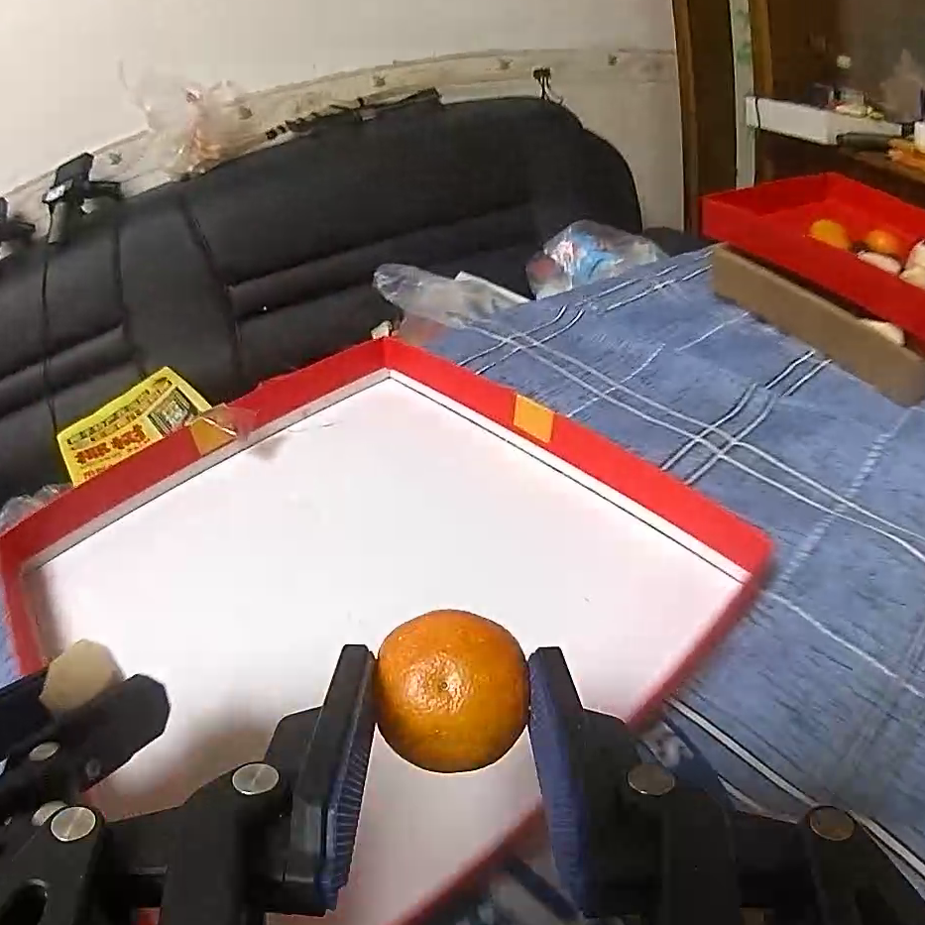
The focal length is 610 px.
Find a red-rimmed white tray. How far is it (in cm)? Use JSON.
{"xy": [393, 485], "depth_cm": 30.1}
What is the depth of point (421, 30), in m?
1.02
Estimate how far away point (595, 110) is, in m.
1.23
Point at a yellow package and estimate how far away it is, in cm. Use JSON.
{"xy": [161, 404], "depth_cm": 86.3}
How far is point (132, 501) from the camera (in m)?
0.30
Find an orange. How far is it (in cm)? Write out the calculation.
Location: (453, 672)
Edges: (452, 610), (452, 771)
Apparent size = 771 - 610 = 161 px
True size ≈ 3.1 cm
Depth = focal length * true size / apparent size = 610 * 3.1 / 161 = 11.7 cm
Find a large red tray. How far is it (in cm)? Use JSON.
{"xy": [766, 220], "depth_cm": 37.9}
